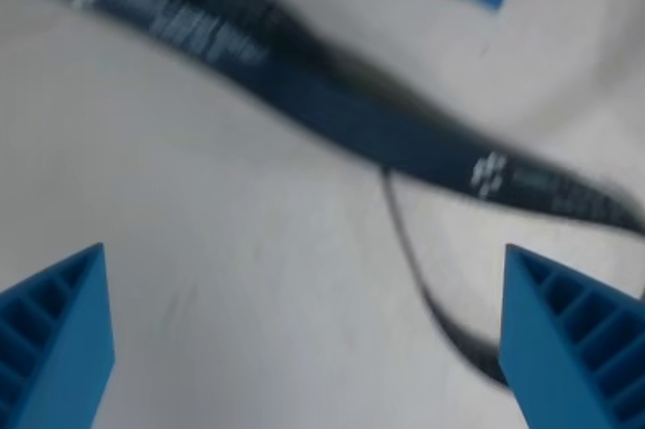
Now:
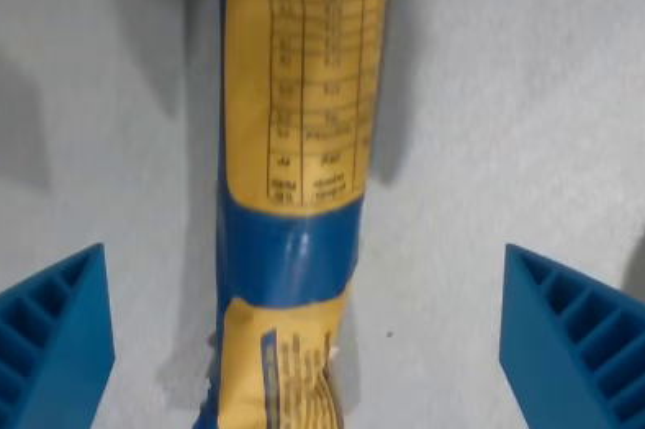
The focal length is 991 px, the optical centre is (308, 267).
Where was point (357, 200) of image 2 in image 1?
out of view
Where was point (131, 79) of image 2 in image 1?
out of view
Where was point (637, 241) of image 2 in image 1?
out of view
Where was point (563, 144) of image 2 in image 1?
out of view
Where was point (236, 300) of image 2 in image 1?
out of view
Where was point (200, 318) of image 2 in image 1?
out of view
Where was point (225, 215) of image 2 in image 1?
out of view
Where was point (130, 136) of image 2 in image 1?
out of view
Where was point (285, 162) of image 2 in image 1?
out of view
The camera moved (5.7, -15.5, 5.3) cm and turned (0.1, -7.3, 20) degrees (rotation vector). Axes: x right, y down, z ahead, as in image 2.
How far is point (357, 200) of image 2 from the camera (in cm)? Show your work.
In image 1: out of view, so can't triangulate
Depth by eye ≈ 21.0 cm
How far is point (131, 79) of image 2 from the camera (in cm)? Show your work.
In image 1: out of view, so can't triangulate
Depth by eye ≈ 22.7 cm
